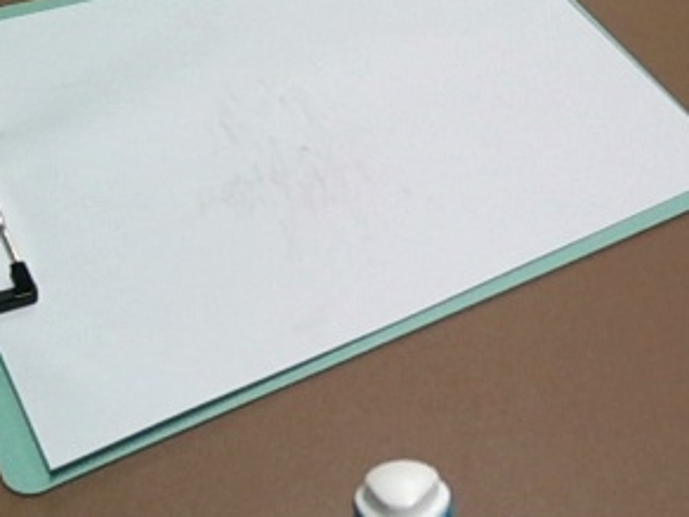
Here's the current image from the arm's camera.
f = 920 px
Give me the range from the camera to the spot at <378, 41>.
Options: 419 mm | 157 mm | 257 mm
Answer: 419 mm
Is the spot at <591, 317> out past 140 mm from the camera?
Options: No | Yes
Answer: Yes
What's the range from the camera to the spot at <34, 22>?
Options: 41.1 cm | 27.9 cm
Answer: 41.1 cm
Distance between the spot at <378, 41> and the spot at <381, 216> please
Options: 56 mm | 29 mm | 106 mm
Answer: 106 mm
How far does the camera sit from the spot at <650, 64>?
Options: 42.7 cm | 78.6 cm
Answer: 42.7 cm
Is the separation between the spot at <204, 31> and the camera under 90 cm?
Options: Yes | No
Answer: Yes
